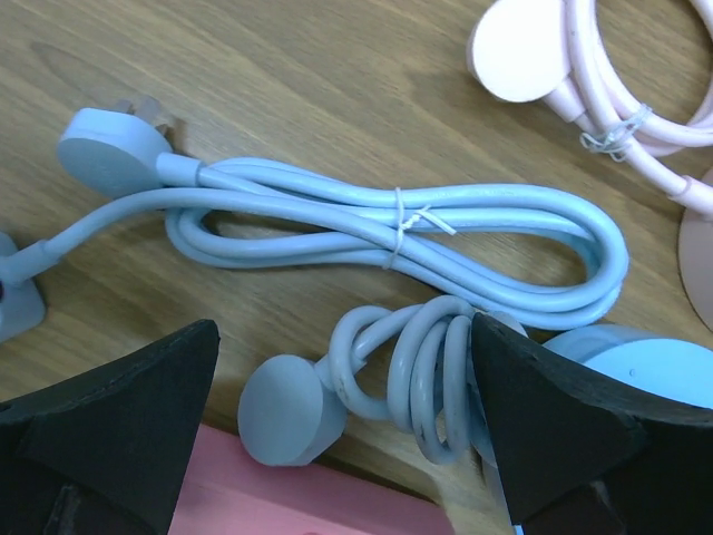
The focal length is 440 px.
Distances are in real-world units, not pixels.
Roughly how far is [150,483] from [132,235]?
112mm

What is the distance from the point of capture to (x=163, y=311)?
18.2cm

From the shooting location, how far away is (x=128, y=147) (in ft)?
0.489

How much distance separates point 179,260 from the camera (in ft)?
0.598

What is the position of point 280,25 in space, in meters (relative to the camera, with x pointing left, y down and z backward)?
(0.033, -0.103, -0.184)

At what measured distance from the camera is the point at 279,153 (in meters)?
0.184

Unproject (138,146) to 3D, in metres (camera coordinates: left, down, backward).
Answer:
(0.076, -0.043, -0.151)

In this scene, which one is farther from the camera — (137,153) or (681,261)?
(681,261)

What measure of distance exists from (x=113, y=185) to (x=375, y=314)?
10.8cm

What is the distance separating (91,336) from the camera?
0.181 metres

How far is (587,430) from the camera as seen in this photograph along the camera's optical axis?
0.245 feet

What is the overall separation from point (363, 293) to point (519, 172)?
0.278 feet

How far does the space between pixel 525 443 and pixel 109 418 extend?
90mm

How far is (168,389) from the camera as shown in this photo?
0.112 meters

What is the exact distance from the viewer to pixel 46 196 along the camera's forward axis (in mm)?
180

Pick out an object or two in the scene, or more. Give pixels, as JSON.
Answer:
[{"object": "small coiled cable", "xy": [412, 379]}]

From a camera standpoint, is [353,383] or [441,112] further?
[441,112]
